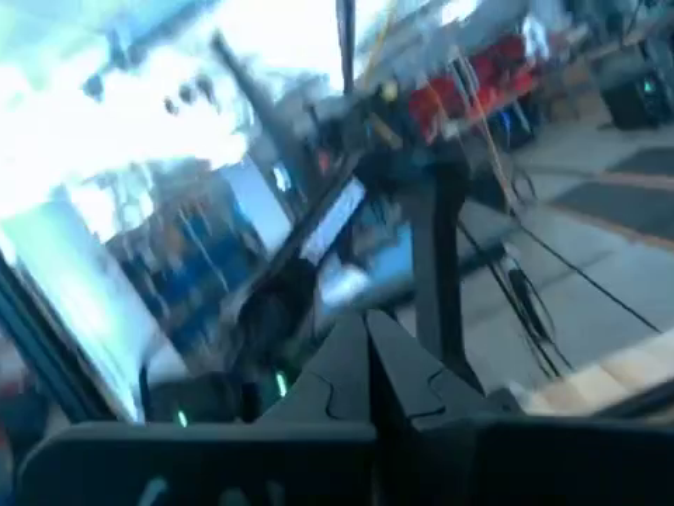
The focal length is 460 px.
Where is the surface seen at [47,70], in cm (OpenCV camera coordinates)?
(-181.5, -113.7, 275.4)

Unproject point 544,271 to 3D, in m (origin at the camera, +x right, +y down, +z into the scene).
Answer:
(1.297, 0.120, 2.941)

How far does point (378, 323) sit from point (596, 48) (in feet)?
17.819

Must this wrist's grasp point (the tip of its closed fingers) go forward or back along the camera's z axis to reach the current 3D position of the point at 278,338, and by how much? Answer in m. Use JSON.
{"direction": "forward", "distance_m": 0.275}

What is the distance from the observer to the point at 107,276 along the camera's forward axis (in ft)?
12.185

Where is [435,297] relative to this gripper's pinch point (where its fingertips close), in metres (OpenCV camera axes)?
(0.098, 0.027, 0.376)

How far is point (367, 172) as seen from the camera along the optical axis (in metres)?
0.463

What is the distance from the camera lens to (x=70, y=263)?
3489mm

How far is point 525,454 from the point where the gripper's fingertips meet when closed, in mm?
72

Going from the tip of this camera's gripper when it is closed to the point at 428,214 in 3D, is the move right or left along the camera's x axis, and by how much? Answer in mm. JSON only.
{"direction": "right", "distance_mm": 92}

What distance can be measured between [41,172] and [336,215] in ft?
11.469

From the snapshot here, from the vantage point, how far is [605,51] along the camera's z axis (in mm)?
4520

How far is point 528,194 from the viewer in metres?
4.397

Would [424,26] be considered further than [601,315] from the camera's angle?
Yes

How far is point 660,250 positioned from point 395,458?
292.7 centimetres

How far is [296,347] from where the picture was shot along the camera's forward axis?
398 mm

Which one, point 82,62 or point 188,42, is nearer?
point 82,62

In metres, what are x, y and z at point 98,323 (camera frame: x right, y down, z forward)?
(-1.888, 0.563, 3.514)

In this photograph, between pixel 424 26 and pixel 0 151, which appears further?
pixel 424 26

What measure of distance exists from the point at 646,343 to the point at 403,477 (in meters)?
0.695

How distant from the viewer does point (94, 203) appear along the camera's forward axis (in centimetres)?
360.6

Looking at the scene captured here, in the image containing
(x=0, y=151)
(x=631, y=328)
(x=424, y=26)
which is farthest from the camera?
(x=424, y=26)

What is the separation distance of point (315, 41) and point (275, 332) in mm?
3632

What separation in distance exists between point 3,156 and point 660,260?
3927 mm

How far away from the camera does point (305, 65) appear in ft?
11.832

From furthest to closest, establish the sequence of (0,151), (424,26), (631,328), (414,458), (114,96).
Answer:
1. (424,26)
2. (114,96)
3. (0,151)
4. (631,328)
5. (414,458)

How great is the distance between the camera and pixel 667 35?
4322 mm
